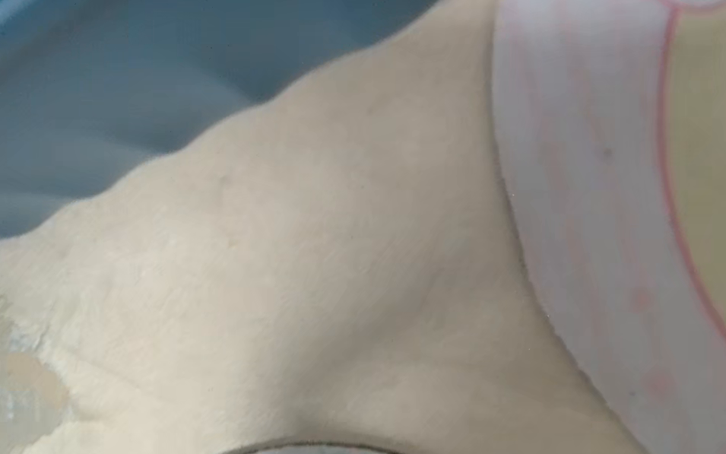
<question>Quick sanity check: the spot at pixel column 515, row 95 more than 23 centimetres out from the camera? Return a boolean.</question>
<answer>false</answer>
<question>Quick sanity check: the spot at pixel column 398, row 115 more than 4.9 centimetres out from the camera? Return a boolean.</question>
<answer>true</answer>
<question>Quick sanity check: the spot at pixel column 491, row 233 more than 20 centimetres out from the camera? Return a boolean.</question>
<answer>false</answer>
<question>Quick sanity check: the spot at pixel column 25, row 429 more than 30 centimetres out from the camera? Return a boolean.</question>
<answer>false</answer>
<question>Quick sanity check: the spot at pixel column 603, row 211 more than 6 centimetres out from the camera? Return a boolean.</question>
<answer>true</answer>
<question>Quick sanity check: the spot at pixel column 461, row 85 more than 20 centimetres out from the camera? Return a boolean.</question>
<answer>false</answer>
